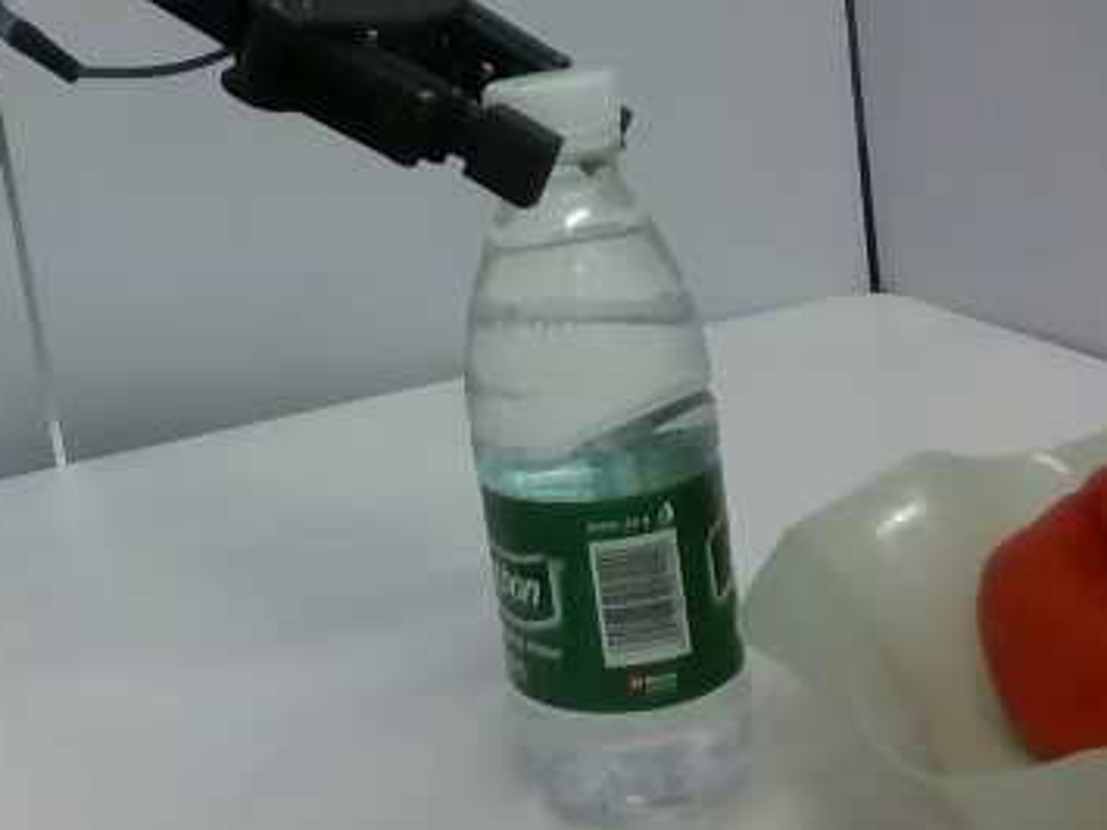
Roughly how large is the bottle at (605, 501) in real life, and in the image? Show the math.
Actual size ≈ 18.6 cm
Endpoints: (544, 75), (652, 828)
Size in the image = √((652 − 544)² + (828 − 75)²) = 761 px
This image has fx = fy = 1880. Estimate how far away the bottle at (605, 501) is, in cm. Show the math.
Distance = focal length × actual size ÷ size in the image = 1880 × 18.6 ÷ 761 = 46.0 cm
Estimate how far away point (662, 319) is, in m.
0.452
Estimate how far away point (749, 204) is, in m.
0.909
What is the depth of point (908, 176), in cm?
88.2
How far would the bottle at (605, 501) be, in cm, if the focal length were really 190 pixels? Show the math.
Distance = focal length × actual size ÷ size in the image = 190 × 18.6 ÷ 761 = 4.6 cm
